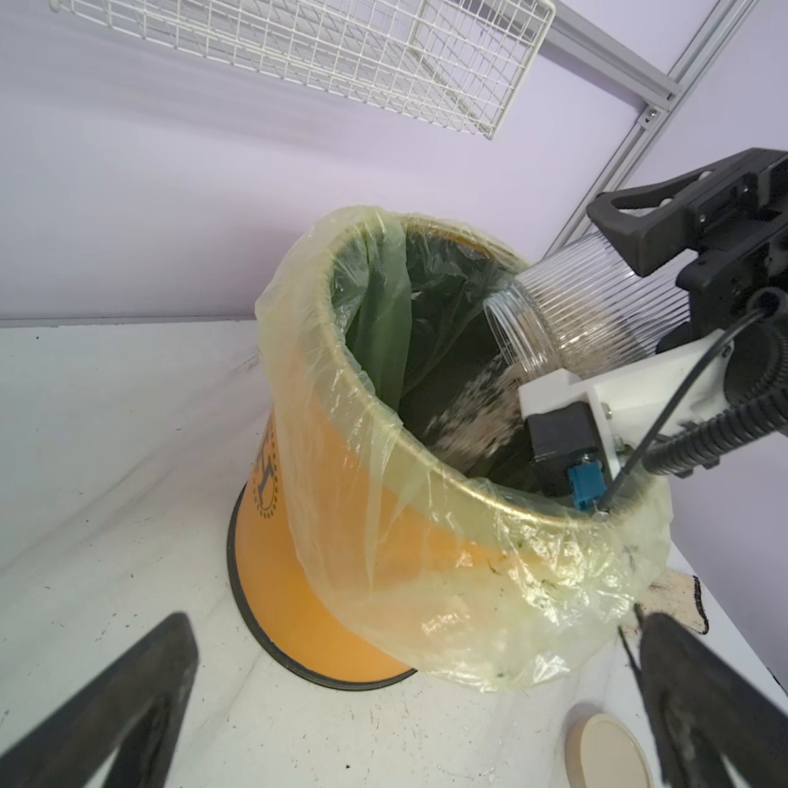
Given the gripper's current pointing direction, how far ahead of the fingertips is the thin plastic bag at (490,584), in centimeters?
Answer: 6.6
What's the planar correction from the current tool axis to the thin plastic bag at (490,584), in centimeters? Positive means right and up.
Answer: [2.6, -6.1]
